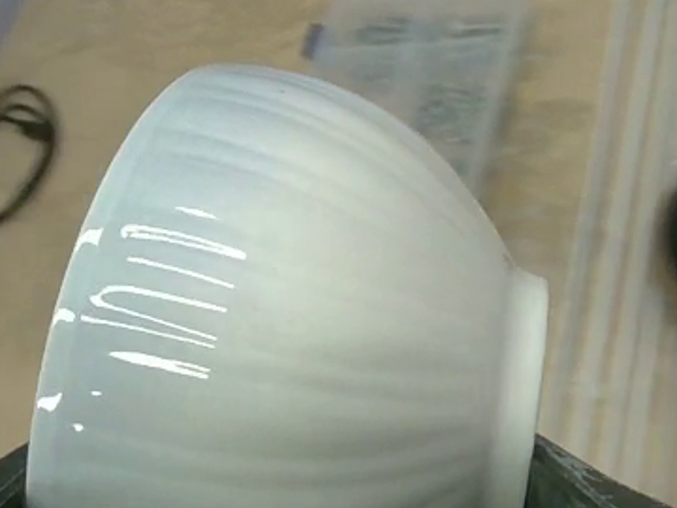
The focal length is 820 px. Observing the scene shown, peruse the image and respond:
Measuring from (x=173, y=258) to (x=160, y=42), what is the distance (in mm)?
630

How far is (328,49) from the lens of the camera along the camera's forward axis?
542 millimetres

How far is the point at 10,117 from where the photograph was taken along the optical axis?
74.5 centimetres

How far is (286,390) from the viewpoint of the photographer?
102mm

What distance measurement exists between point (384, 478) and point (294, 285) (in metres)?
0.028

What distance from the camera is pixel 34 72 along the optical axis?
2.510 ft

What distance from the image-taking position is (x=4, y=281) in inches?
25.98

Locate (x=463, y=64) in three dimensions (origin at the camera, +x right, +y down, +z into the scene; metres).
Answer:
(0.076, -0.116, 0.502)

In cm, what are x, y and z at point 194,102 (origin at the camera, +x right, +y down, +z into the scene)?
(-2.2, -2.3, 12.4)

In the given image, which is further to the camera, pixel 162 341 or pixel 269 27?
pixel 269 27

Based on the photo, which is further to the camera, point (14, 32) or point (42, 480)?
point (14, 32)

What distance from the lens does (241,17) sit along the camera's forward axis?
0.658 metres

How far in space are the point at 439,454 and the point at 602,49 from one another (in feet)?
1.425

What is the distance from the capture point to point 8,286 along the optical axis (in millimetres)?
653

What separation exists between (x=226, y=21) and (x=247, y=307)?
60.1 centimetres

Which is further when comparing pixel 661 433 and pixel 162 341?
pixel 661 433

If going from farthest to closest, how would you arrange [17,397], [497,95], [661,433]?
[17,397]
[497,95]
[661,433]

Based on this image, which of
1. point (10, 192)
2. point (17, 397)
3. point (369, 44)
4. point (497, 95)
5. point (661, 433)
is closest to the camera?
point (661, 433)

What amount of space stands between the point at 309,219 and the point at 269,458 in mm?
32

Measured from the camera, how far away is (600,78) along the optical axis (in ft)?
1.591

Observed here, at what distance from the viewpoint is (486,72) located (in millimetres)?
491

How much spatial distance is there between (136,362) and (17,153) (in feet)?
2.239

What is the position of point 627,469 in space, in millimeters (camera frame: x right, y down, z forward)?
(136, 102, 393)
